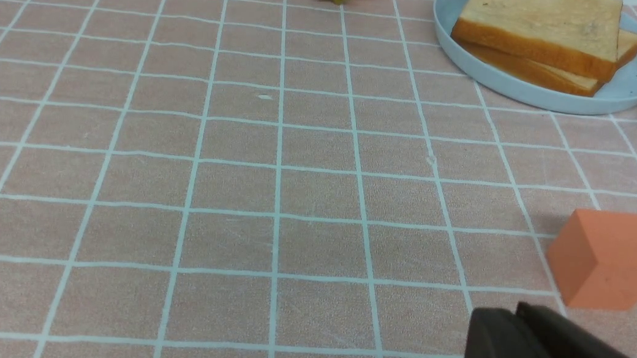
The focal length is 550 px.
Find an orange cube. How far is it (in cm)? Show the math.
Pixel: (601, 262)
Opposite edges: (603, 309), (611, 211)
Size in the image = √((611 − 603)² + (309 − 211)²) = 98 px
Real size ≈ 5.1 cm
Distance = focal length × real size / size in the image = 550 × 5.1 / 98 = 28.6 cm
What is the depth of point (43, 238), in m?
0.283
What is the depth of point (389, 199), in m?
0.335
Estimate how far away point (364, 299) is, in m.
0.279
